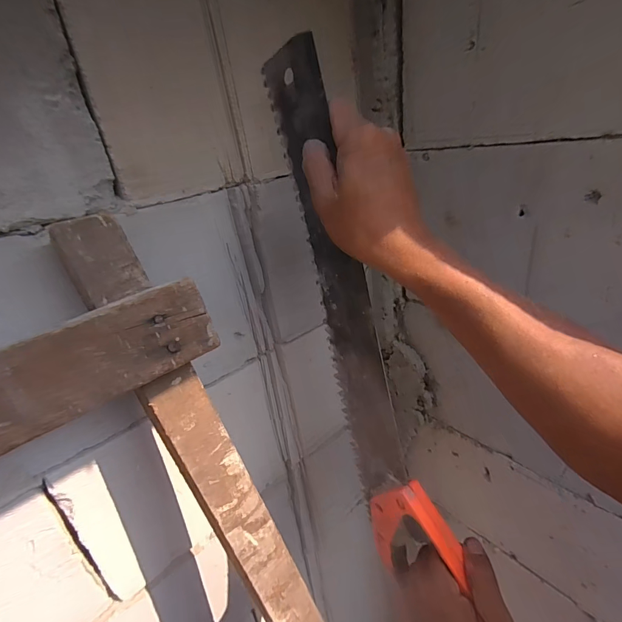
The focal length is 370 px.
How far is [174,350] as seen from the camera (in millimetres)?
244

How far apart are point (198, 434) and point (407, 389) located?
0.38 m

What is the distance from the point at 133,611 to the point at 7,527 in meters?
0.20

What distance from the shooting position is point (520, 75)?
13.48 inches

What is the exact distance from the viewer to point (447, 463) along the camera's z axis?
1.954 ft

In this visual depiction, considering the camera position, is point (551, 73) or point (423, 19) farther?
point (423, 19)

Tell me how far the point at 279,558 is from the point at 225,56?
451mm

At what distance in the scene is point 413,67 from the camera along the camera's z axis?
407 millimetres

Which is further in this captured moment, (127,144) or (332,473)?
(332,473)

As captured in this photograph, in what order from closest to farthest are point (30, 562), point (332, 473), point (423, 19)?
point (30, 562)
point (423, 19)
point (332, 473)

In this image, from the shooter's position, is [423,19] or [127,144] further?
[423,19]

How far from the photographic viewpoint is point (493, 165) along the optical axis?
38.6cm

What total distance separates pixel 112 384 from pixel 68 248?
9.6 centimetres

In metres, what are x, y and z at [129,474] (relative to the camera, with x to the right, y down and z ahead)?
(-0.185, 0.166, 0.374)

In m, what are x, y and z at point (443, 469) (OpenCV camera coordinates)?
(0.219, 0.261, 0.606)

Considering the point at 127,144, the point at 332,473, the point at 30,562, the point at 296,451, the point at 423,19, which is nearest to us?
the point at 127,144

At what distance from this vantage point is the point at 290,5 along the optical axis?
13.95 inches

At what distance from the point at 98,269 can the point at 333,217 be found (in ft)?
0.55

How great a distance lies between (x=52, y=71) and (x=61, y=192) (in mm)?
79

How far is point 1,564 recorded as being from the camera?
1.032ft

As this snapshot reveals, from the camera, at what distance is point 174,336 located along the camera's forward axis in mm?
244

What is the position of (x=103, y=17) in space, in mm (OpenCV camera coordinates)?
(-151, -213, 267)

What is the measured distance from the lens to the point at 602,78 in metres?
0.30
